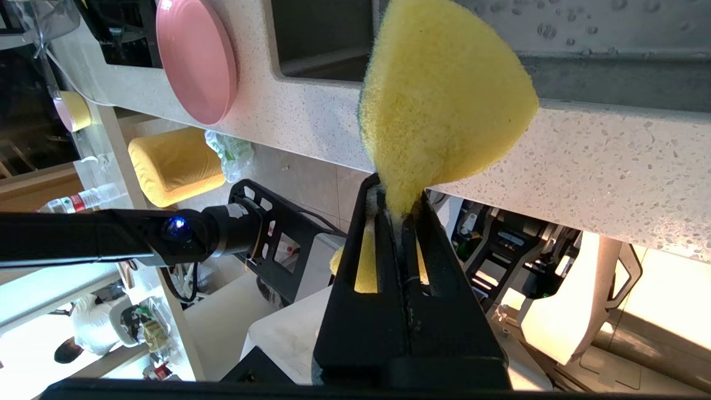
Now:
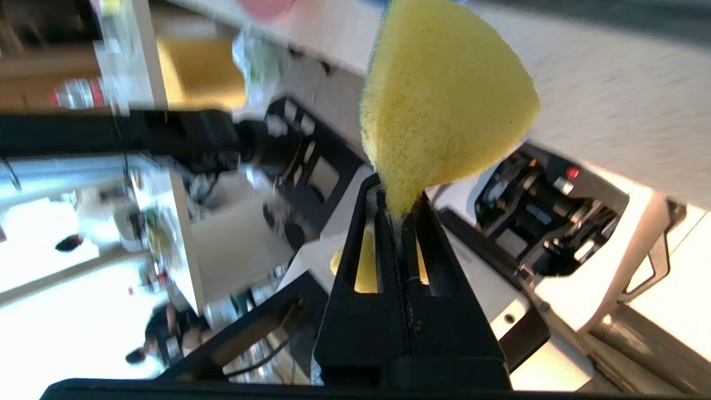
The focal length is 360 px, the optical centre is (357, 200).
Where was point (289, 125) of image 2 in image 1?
[248, 206]
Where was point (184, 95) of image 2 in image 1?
[165, 190]
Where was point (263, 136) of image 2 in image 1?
[225, 220]
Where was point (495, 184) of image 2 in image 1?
[465, 217]
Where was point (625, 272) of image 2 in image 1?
[604, 279]
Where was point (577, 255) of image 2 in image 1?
[558, 271]
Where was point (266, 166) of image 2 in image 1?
[233, 249]
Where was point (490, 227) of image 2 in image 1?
[469, 258]
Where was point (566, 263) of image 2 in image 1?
[551, 280]
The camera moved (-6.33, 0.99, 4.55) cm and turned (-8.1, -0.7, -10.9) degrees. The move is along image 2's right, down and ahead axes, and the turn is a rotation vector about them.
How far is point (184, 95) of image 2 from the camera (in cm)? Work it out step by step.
Same point in image 1: (165, 190)
Lens distortion: small
Corrected for the turn = (165, 190) rotated by (8.1, 0.7, 10.9) degrees = (177, 103)
Disparity in y = 103 - 95 = 8 px, too small to triangulate
Estimated depth: about 196.6 cm
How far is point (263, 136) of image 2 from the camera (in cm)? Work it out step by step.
Same point in image 1: (225, 220)
Lens distortion: small
Corrected for the turn = (225, 220) rotated by (8.1, 0.7, 10.9) degrees = (232, 144)
Disparity in x = 232 - 263 = -31 px
Pixels from centre = 232 - 357 = -125 px
Depth = (focal length * move right - pixels from centre * move ahead) / disparity = (360 * (-6.33) - (-125) * 4.55) / (-31) = (-2278.8 - (-568.75)) / (-31) = -1710.05 / (-31) = 55.2 cm
